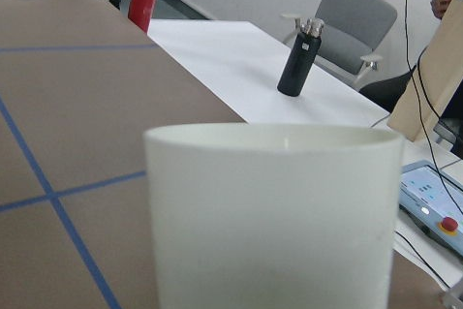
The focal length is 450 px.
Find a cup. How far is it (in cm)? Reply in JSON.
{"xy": [274, 216], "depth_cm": 11.1}
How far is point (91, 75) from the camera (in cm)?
85.5
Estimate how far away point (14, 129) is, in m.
0.653
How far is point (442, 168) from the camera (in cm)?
113.2
